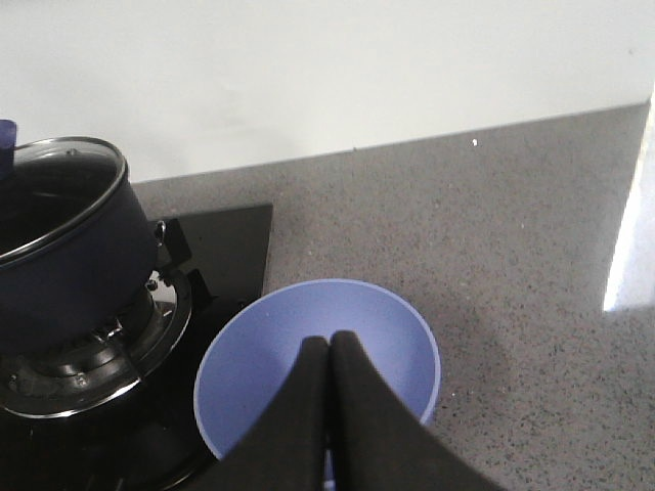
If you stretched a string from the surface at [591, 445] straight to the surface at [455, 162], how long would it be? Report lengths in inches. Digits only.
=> 13.7
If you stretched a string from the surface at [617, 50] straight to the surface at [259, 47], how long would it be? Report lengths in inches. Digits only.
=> 16.8
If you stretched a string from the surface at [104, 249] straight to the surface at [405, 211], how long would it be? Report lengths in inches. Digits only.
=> 11.8
